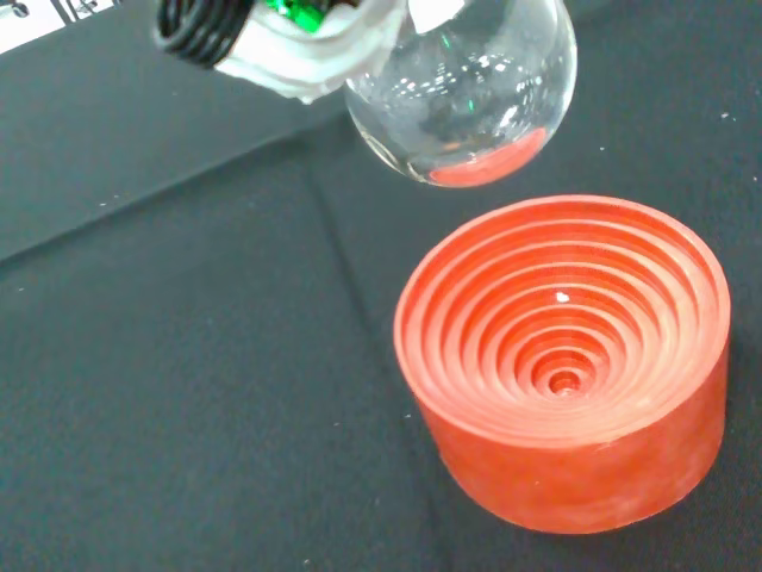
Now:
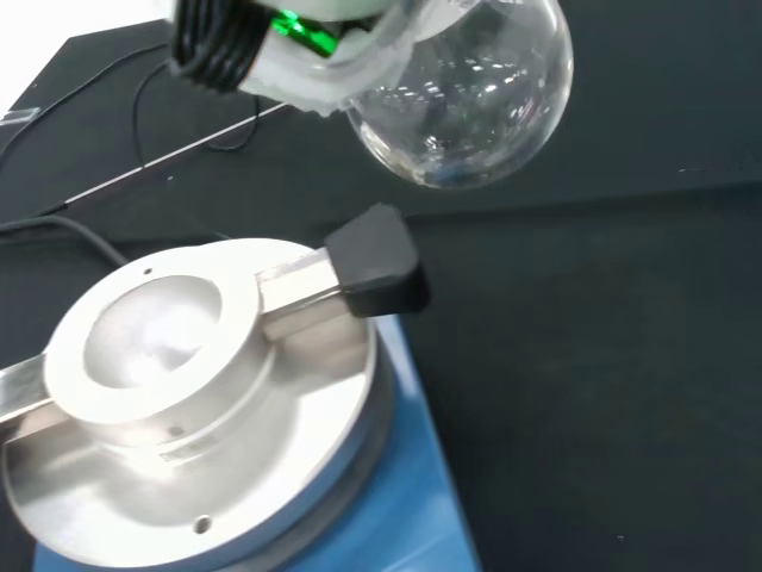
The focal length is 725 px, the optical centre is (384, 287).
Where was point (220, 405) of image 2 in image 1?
out of view
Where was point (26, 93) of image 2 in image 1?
out of view
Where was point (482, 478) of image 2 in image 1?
out of view
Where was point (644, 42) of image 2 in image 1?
[91, 106]
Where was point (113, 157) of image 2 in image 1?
out of view
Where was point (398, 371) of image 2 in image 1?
out of view
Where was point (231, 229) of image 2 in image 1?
out of view
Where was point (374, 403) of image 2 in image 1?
out of view
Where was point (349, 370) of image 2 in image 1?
out of view
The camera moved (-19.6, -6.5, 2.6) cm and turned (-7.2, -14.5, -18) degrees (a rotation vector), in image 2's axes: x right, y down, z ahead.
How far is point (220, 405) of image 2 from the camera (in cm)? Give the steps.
In image 1: out of view, so can't triangulate
Estimated depth: about 23.4 cm
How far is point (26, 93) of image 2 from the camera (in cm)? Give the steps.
In image 1: out of view, so can't triangulate
Estimated depth: about 69.7 cm
